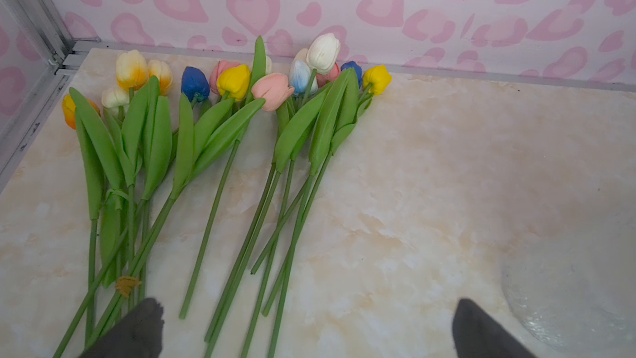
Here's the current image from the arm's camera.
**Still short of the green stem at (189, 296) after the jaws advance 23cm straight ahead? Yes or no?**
no

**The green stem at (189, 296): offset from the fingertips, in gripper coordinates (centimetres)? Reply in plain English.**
Using the gripper's own axes, the move from the fingertips to the green stem at (189, 296) is 9.6cm to the left, 14.3cm down and 12.0cm forward.

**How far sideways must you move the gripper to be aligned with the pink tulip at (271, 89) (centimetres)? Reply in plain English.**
Compared with the fingertips, the pink tulip at (271, 89) sits off to the side by 3.1cm to the left.

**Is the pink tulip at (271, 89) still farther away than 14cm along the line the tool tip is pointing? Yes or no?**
yes

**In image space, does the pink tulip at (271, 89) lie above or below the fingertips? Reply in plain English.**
The pink tulip at (271, 89) appears above the fingertips in the shot.

